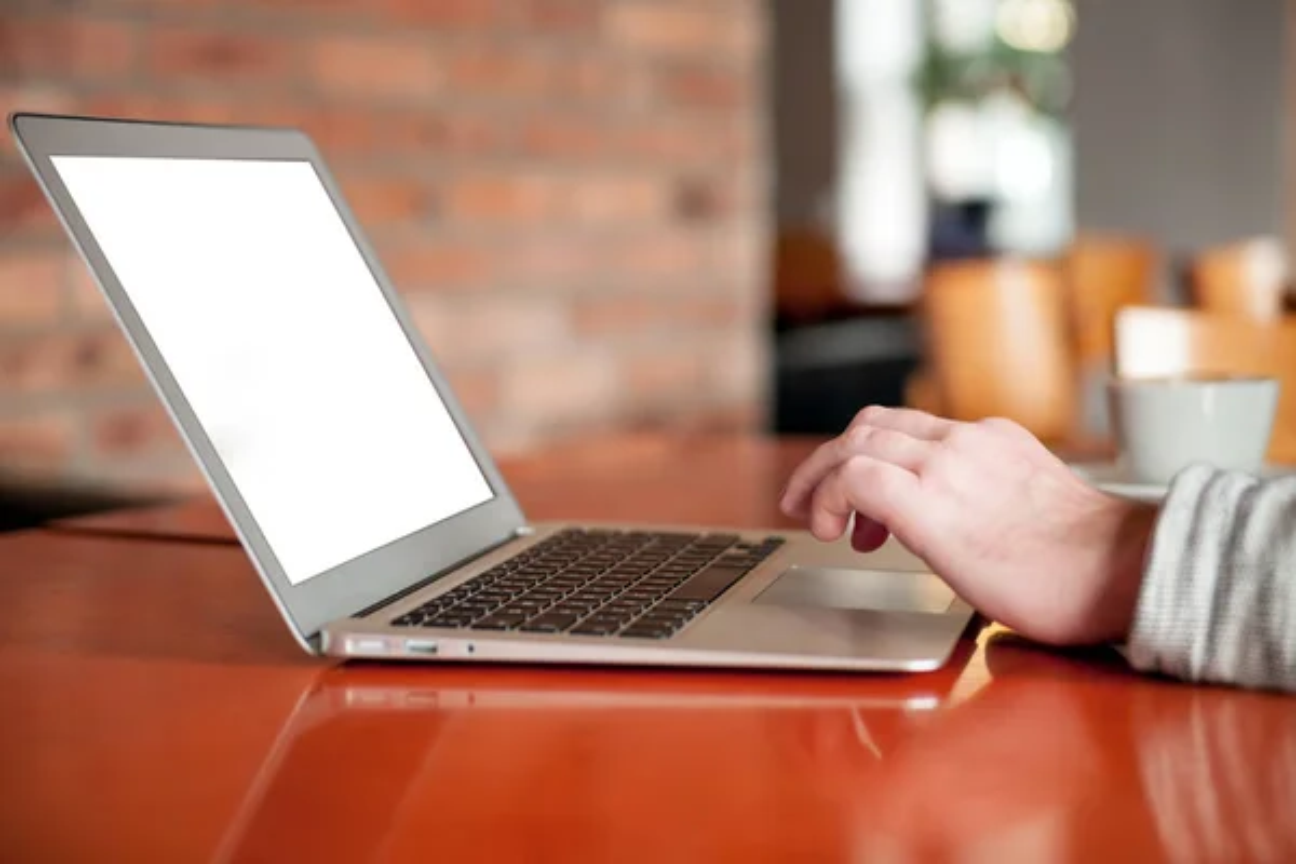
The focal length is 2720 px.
### How far into the scene is the saucer, counting from the camera (m)? Digits only.
1.27

### Which is nearer to us in this shot, the laptop keyboard or the white coffee cup?
laptop keyboard

